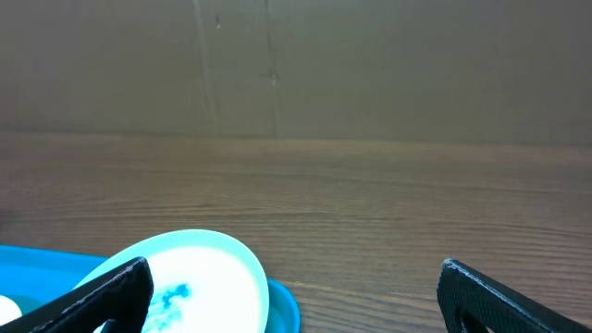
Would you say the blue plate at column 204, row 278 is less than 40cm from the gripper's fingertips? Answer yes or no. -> yes
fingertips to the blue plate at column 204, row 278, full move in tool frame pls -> left: 8.7cm; down: 15.0cm; forward: 14.6cm
